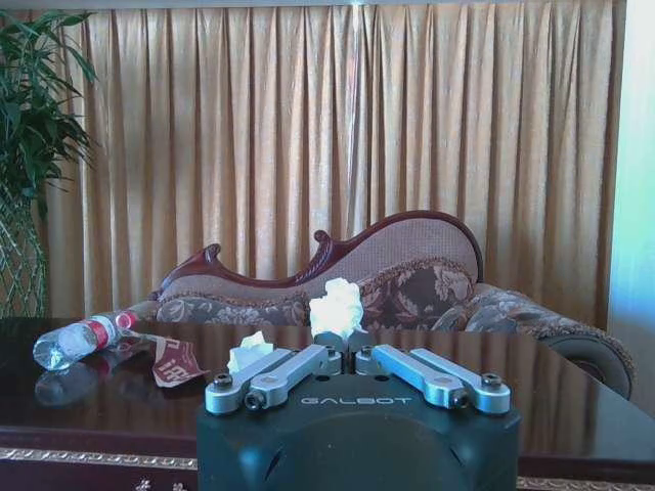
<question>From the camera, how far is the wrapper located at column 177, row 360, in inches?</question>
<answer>24.7 inches</answer>
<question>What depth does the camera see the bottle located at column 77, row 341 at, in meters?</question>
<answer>0.647 meters</answer>
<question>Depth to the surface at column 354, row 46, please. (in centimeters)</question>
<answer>249.6 centimeters</answer>
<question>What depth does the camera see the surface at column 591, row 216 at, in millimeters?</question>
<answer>2498 millimeters</answer>
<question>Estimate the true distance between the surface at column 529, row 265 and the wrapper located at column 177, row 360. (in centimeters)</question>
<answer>245.9 centimeters</answer>
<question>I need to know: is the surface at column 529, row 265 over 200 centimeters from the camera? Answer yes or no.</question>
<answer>yes</answer>
